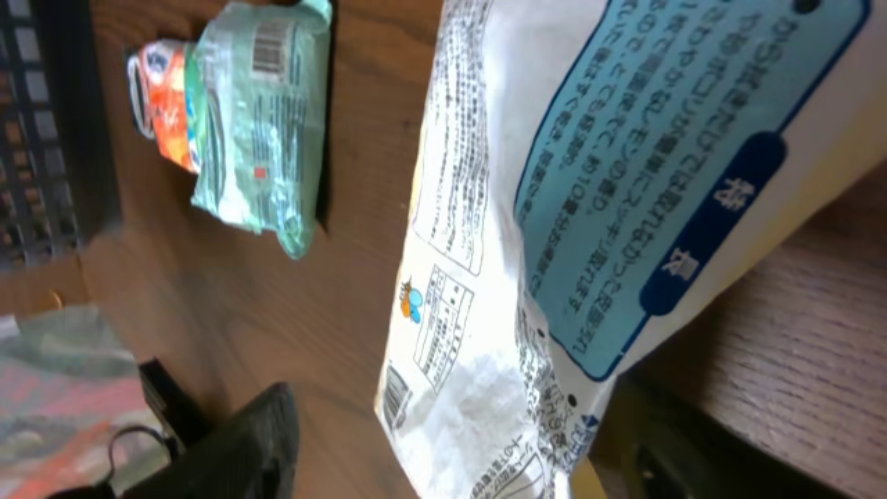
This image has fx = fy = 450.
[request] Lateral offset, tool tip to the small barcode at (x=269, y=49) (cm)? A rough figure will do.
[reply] From here, 7 cm to the left.
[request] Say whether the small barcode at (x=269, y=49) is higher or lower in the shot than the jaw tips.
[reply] The small barcode at (x=269, y=49) is higher in the shot.
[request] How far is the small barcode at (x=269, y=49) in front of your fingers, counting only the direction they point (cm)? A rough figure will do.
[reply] 14 cm more.
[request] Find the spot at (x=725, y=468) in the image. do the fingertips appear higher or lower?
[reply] In the image, the fingertips appear higher than the spot at (x=725, y=468).
